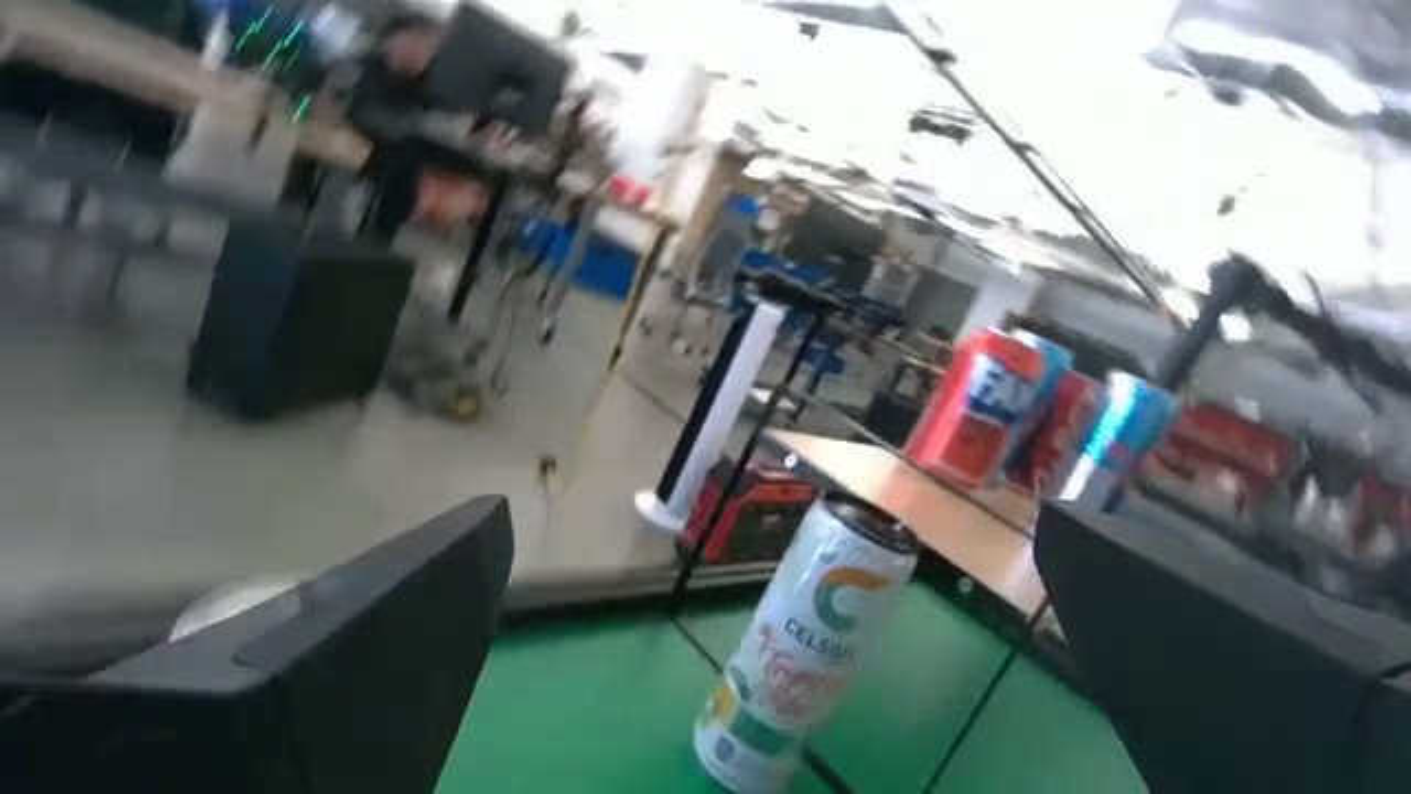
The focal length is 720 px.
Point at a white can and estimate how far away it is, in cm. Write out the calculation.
Location: (849, 559)
Edges: (753, 622), (851, 673)
Size in the image = sqrt((851 - 753)**2 + (673 - 622)**2) = 110 px
Physical size ~ 5.2 cm
Distance from the camera = focal length * physical size / size in the image = 720 * 5.2 / 110 = 34.0 cm
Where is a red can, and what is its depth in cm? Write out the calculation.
Location: (982, 400)
Edges: (943, 475), (1013, 338)
Size in the image = sqrt((1013 - 943)**2 + (475 - 338)**2) = 154 px
Physical size ~ 11.4 cm
Distance from the camera = focal length * physical size / size in the image = 720 * 11.4 / 154 = 53.3 cm
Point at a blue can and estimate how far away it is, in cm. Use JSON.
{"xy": [1138, 406], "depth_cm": 54.0}
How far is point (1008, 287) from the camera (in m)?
3.834
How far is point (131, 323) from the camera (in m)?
2.239
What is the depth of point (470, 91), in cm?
265.1
